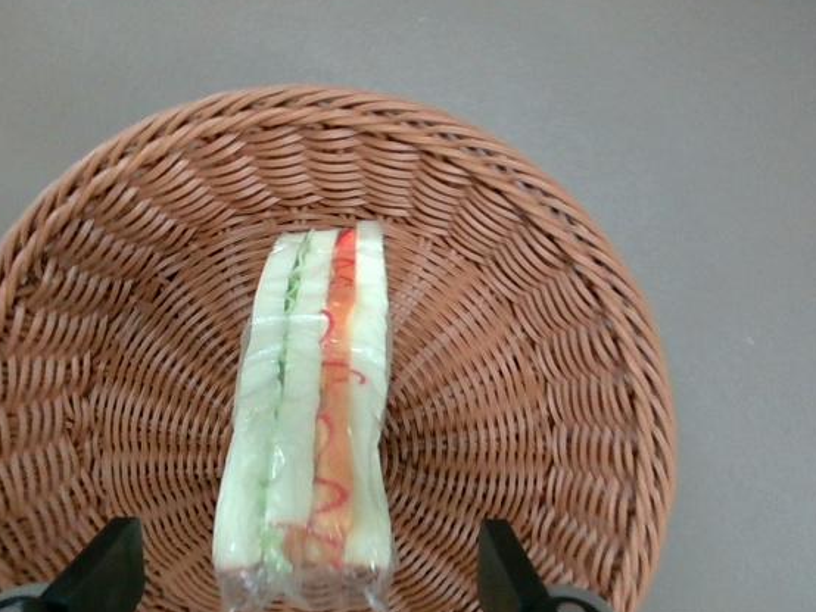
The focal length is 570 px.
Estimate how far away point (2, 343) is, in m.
0.233
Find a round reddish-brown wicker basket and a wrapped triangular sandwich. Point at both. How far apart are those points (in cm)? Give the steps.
Round reddish-brown wicker basket: at (74, 352), depth ≈ 26.2 cm
Wrapped triangular sandwich: at (310, 440), depth ≈ 16.9 cm
Gap in the image plane ≈ 11.9 cm
Depth gap = 26.2 - 16.9 = 9.3 cm
Distance = √(gap in the image plane² + depth gap²) = √(11.9² + 9.3²) = 15.1 cm
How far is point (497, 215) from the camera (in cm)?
22.8
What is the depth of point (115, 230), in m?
0.240
